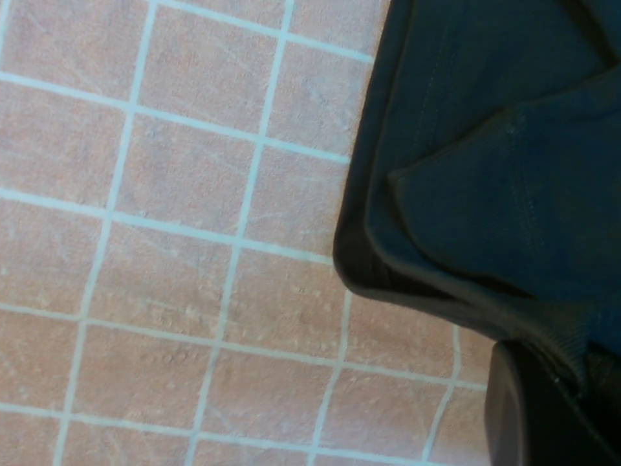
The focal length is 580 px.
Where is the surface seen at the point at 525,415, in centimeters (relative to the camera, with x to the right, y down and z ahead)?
(3.4, 2.9, 9.1)

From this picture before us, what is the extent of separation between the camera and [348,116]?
23.5cm

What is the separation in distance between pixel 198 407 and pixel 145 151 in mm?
102

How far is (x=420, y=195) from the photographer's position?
22.5 cm

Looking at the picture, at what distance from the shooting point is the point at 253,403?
0.772ft

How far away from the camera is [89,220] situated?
224 millimetres

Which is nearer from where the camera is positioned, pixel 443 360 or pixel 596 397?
pixel 596 397

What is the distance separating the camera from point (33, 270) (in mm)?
222

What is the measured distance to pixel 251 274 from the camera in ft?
0.763

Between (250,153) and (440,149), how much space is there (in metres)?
0.075

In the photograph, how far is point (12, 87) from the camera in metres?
0.218

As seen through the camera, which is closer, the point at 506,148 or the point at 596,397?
the point at 596,397

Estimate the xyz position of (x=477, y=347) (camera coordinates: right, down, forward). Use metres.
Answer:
(0.071, 0.049, 0.246)

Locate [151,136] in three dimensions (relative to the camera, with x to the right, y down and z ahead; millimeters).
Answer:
(-61, -37, 225)

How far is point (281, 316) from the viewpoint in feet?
0.771

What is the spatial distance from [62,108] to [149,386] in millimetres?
111

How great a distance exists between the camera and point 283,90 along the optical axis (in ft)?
0.757

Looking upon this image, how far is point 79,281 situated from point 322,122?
11.2 centimetres

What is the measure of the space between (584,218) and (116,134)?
185 millimetres

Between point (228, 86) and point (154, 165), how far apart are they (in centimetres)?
4.2

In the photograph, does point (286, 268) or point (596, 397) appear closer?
point (596, 397)
